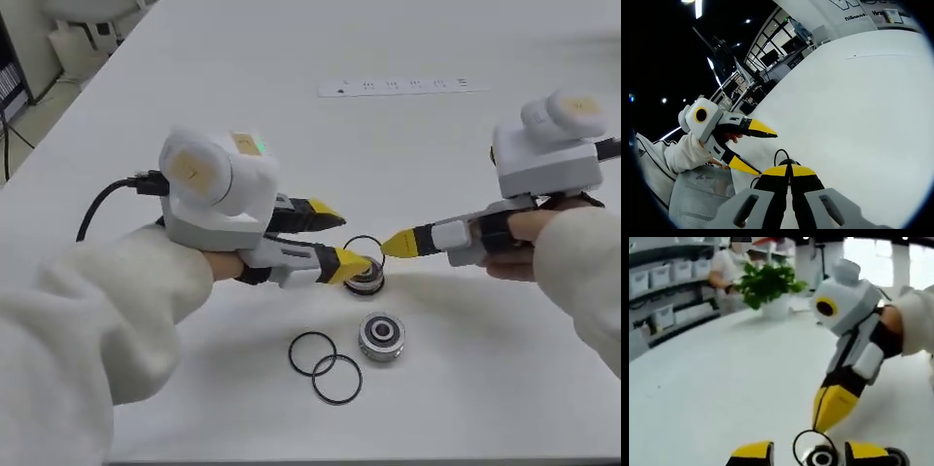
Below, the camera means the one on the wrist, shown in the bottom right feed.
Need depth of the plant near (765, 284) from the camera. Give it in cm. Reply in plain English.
Along the camera's viewing axis, the plant near (765, 284) is 72.2 centimeters out.
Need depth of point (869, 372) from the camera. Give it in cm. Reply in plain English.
Along the camera's viewing axis, point (869, 372) is 13.4 centimeters out.
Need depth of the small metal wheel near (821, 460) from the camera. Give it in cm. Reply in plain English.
Along the camera's viewing axis, the small metal wheel near (821, 460) is 12.9 centimeters out.
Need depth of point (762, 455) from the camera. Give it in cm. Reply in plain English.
Along the camera's viewing axis, point (762, 455) is 8.2 centimeters out.
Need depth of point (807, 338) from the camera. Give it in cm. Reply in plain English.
Along the camera's viewing axis, point (807, 338) is 50.9 centimeters out.
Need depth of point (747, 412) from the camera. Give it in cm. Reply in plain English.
Along the camera's viewing axis, point (747, 412) is 23.5 centimeters out.
